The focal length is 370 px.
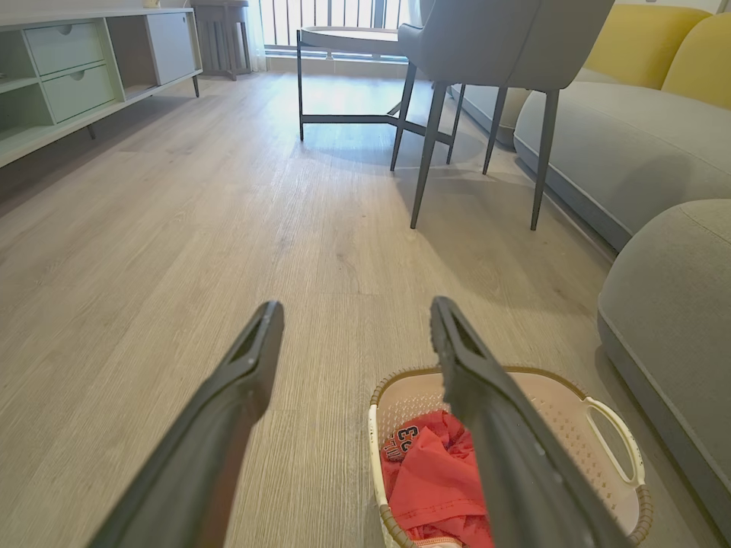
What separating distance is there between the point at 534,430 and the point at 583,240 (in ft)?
4.114

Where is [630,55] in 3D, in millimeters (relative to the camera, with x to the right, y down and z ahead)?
(1346, -1111, 1778)

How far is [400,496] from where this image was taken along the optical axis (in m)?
0.479

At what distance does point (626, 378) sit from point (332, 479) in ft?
1.699

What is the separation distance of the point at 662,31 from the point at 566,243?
141.2 centimetres

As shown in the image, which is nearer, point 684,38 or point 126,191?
point 126,191

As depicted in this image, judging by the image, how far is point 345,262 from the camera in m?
0.993

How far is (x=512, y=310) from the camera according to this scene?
861 mm

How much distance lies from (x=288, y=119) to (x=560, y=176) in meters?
1.469

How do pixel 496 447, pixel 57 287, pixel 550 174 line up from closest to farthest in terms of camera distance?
pixel 496 447
pixel 57 287
pixel 550 174

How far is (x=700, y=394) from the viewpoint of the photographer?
476 mm

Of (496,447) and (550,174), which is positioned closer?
(496,447)

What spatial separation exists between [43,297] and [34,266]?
16.3 centimetres

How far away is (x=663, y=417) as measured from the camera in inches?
21.32

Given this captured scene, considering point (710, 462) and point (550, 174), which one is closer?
point (710, 462)

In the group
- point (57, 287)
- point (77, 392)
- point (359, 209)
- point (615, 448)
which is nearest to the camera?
point (615, 448)

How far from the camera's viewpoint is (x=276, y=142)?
1742 millimetres

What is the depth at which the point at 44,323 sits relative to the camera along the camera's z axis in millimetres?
781

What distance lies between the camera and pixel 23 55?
1.122 m

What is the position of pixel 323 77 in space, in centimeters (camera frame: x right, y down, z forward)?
(-36.5, -169.8, 310.6)

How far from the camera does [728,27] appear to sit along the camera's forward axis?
1.361 meters

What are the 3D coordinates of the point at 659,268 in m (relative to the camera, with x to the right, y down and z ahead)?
(0.457, -0.009, 0.562)

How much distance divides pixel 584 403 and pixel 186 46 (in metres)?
2.612
